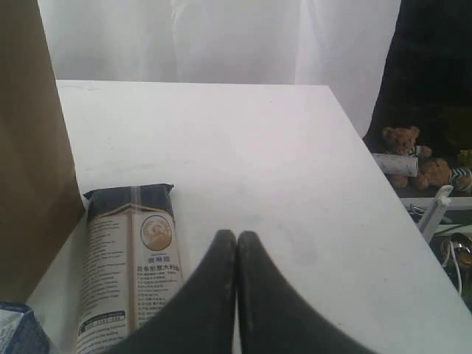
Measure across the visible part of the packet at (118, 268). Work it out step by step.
Real size ~ 9.0 cm
Opposite edges: (83, 267), (181, 271)
Size in the image = sqrt((181 - 83)**2 + (271 - 267)**2) = 98 px
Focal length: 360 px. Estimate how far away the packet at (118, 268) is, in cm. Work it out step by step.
Depth = focal length * real size / size in the image = 360 * 9.0 / 98 = 33.1 cm
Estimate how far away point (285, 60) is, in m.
0.727
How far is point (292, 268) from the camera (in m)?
0.366
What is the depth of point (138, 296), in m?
0.306
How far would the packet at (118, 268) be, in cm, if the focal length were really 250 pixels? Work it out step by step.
Depth = focal length * real size / size in the image = 250 * 9.0 / 98 = 23.0 cm
